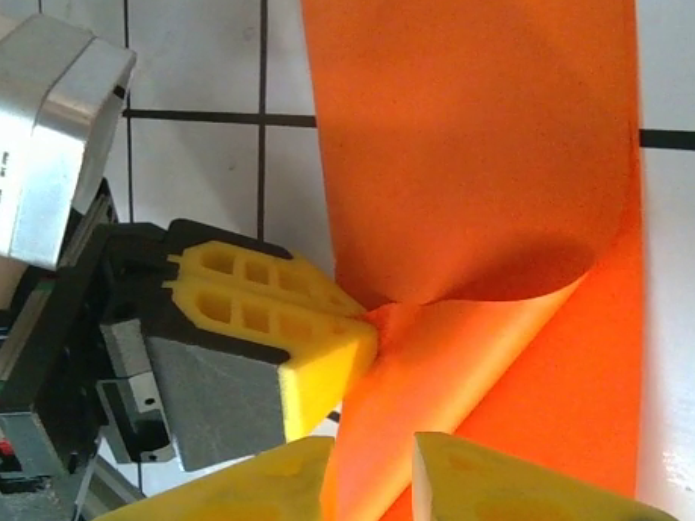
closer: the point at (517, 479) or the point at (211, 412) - The point at (517, 479).
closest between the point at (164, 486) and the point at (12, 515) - The point at (12, 515).
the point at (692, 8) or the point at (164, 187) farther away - The point at (164, 187).
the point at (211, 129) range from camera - 23.8 cm.
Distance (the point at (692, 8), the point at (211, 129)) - 17.3 cm.
